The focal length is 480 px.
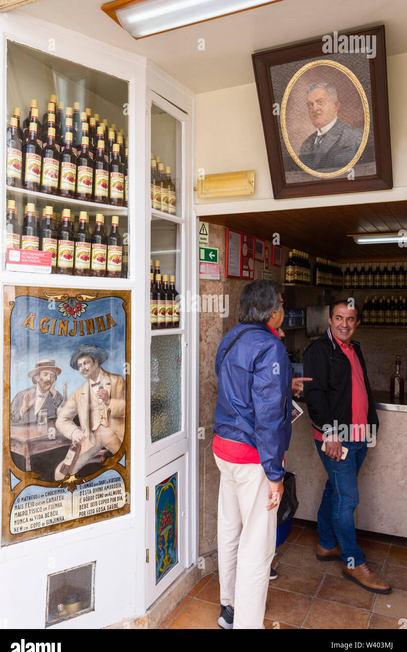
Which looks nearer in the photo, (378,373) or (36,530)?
(36,530)

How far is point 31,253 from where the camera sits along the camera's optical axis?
85.2 inches

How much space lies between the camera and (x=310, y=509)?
3825 millimetres

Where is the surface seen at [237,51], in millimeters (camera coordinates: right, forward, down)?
(174, 2497, -1419)

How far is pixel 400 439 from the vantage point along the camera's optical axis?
11.5 ft

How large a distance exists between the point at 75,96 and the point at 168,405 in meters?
1.75

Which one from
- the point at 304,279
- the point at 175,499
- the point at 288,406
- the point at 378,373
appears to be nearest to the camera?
the point at 288,406

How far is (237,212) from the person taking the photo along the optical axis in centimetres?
295

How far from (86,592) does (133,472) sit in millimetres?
597

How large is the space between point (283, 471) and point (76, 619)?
1221 mm

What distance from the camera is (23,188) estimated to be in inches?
85.4

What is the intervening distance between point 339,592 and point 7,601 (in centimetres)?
198

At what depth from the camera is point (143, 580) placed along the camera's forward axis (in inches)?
101

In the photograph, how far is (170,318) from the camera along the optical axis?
9.42 ft

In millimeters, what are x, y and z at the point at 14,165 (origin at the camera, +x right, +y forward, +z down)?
(-829, 2122, -705)

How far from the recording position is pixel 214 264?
3.27 meters

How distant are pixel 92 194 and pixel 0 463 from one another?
1.34 m

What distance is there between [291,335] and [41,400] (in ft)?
12.7

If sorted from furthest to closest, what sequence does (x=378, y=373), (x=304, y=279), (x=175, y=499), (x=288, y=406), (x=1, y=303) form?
(x=378, y=373) > (x=304, y=279) > (x=175, y=499) > (x=288, y=406) > (x=1, y=303)

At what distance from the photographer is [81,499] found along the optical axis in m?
2.36

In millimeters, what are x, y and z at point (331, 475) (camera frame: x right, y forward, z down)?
(848, 3192, 990)

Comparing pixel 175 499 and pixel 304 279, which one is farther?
pixel 304 279
